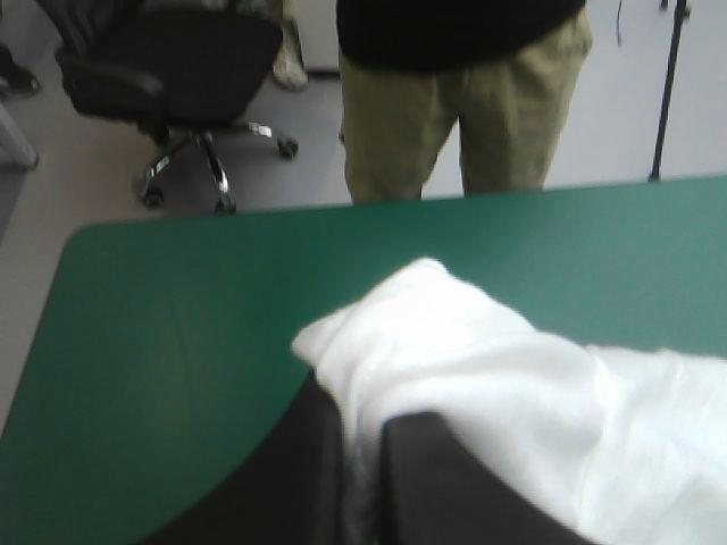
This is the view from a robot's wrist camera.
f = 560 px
Tell me the distance from the viewpoint to point (50, 123). Use metres. Tell me briefly.
Answer: Roughly 2.247 meters from the viewpoint.
Tell me the distance from the viewpoint to point (264, 300). Use metres. Tell me briefly.
Answer: Roughly 0.601 meters from the viewpoint.
Tell me the distance from the viewpoint to point (35, 444). Use metres. Tell me briefly.
Answer: Roughly 0.530 meters from the viewpoint.
Tell me the distance from the viewpoint to point (198, 253). Use metres. Tell me briefly.
Answer: Roughly 0.647 meters from the viewpoint.
Tell me the distance from the viewpoint to point (18, 193). Use metres. Tell me briefly.
Answer: Roughly 2.040 meters from the viewpoint.
Tell me the distance from the viewpoint to point (53, 510). Use metres. Tell me briefly.
Answer: Roughly 0.493 meters from the viewpoint.
Range to point (594, 343), in metres? Tell me briefly.
Answer: I'd say 0.536 meters.
dist point (35, 444) to point (50, 123), in metres? Tell me briefly.
Answer: 2.059 meters or so.
